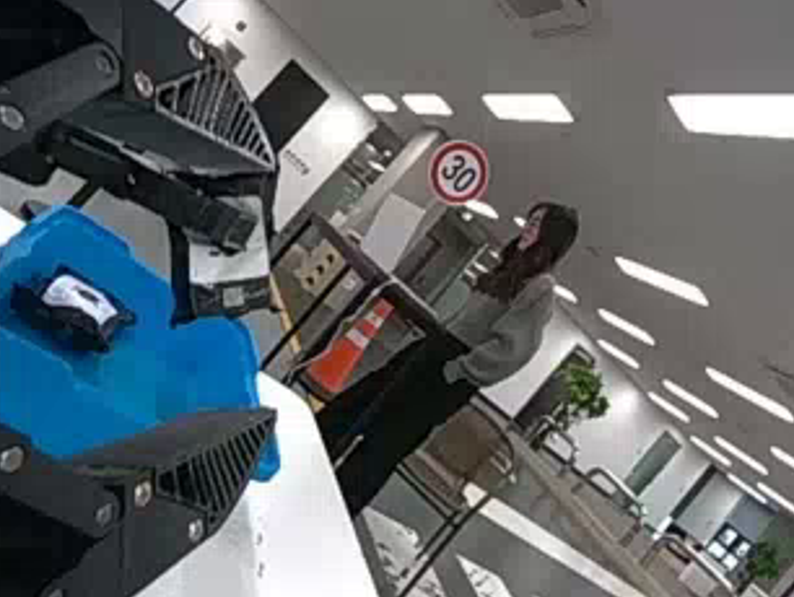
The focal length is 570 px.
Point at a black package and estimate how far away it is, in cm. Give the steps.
Pixel: (66, 307)
Endpoints: (54, 336), (89, 282)
Apparent size = √((89 - 54)² + (336 - 282)²) = 64 px
Actual size ≈ 5.6 cm
Depth = focal length × actual size / apparent size = 570 × 5.6 / 64 = 49.9 cm
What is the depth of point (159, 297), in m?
0.62
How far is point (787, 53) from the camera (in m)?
2.30
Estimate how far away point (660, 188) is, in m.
3.85
